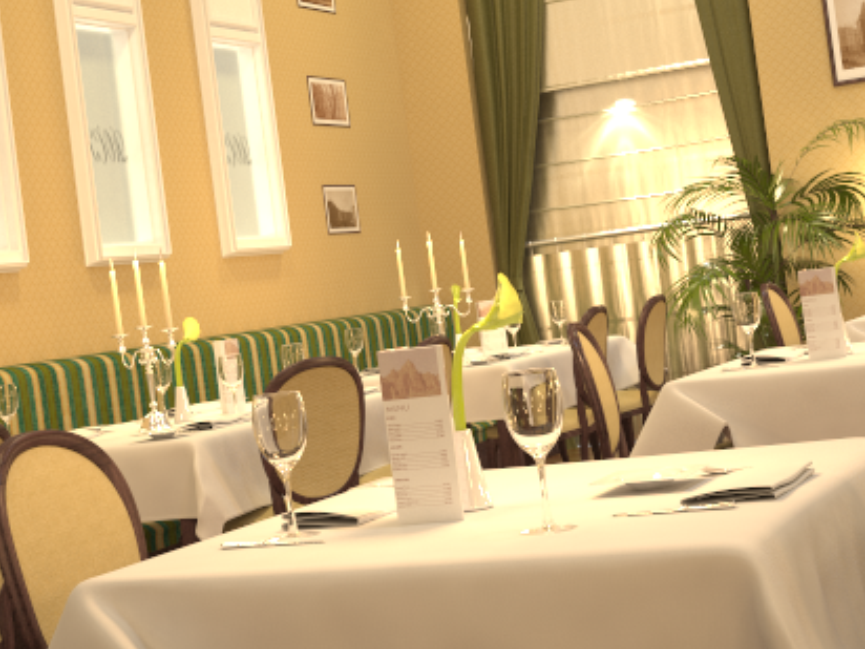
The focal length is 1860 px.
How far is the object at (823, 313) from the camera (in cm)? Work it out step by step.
Edges: (815, 267), (829, 358)
True size ≈ 28.2 cm
Size in pixels = √((829 - 815)² + (358 - 267)²) = 92 px
Distance from the camera = focal length · true size / size in pixels = 1860 · 28.2 / 92 = 570.1 cm
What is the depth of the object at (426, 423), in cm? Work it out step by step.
Edges: (413, 347), (429, 522)
True size ≈ 27.9 cm
Size in pixels = √((429 - 413)² + (522 - 347)²) = 176 px
Distance from the camera = focal length · true size / size in pixels = 1860 · 27.9 / 176 = 294.9 cm
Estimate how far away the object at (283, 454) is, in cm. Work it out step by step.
Edges: (279, 390), (278, 544)
True size ≈ 24.5 cm
Size in pixels = √((279 - 278)² + (544 - 390)²) = 154 px
Distance from the camera = focal length · true size / size in pixels = 1860 · 24.5 / 154 = 295.9 cm
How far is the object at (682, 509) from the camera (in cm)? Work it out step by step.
Edges: (613, 514), (736, 503)
True size ≈ 17.6 cm
Size in pixels = √((736 - 613)² + (514 - 503)²) = 123 px
Distance from the camera = focal length · true size / size in pixels = 1860 · 17.6 / 123 = 266.1 cm
